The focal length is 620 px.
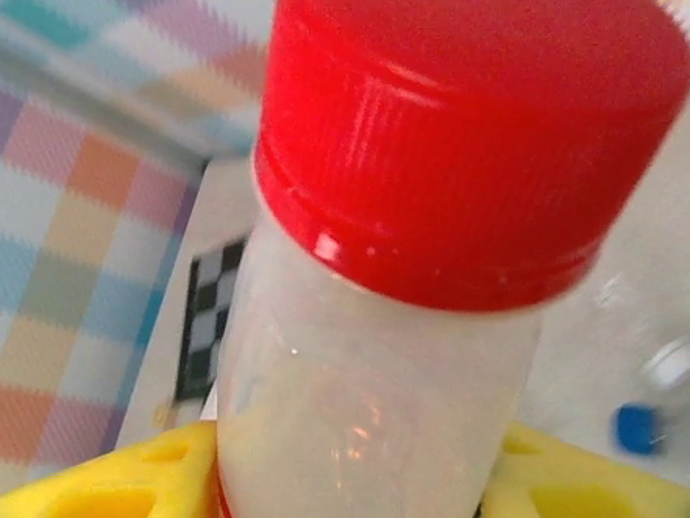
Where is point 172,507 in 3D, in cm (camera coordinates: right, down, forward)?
(-1.9, 2.7, 6.7)

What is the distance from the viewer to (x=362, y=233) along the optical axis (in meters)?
0.050

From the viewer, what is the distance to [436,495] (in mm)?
65

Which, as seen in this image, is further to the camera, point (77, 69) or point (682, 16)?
point (77, 69)

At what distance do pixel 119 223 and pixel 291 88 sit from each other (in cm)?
87.7

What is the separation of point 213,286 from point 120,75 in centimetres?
28.5

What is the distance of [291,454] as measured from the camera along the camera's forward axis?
65mm

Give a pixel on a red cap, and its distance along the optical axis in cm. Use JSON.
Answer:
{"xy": [461, 108], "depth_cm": 4.3}

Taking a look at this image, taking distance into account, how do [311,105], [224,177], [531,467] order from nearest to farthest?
1. [311,105]
2. [531,467]
3. [224,177]

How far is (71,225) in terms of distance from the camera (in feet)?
2.677

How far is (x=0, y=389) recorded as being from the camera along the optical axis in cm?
76.0

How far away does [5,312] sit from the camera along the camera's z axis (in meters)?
0.760

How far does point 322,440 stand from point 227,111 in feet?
2.432

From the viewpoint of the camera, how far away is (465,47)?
46 millimetres

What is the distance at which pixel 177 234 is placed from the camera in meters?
0.939

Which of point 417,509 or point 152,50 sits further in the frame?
point 152,50

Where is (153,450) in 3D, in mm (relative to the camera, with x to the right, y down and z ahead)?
(-25, 25, 80)

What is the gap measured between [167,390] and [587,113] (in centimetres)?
78.9
